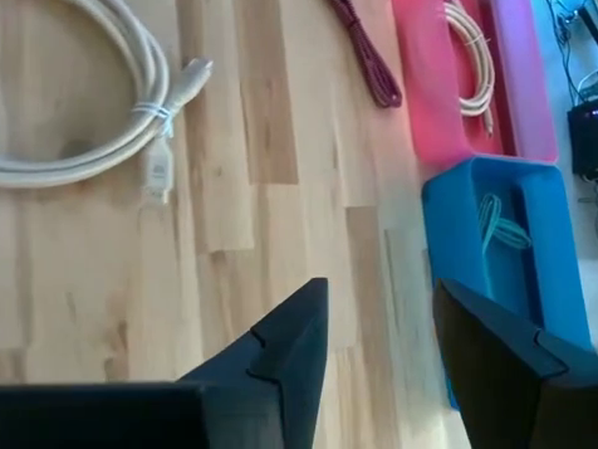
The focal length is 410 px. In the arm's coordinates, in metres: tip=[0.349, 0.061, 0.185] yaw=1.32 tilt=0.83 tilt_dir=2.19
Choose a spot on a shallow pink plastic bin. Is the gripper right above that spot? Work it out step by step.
Shallow pink plastic bin: at (450, 136)
Going straight down, the gripper lands at: (189, 308)
Gap right in the picture ~ 0.211 m
Gap up in the picture ~ 0.163 m
Picture right, in the arm's axes = (cos(yaw), sin(yaw)) = (cos(1.32), sin(1.32)) = (0.248, 0.969)
Picture up, in the arm's axes = (-sin(yaw), cos(yaw)) = (-0.969, 0.248)
Move = gap right * picture right + gap up * picture up = 0.211 * (0.248, 0.969) + 0.163 * (-0.969, 0.248) = (-0.106, 0.245) m
Target = tip + move = (0.349, 0.061) + (-0.106, 0.245) = (0.243, 0.306) m
Distance to move = sqrt((-0.106)**2 + 0.245**2) = 0.267 m
Lined up (within 0.02 m)? 0.267 >= 0.02, so no
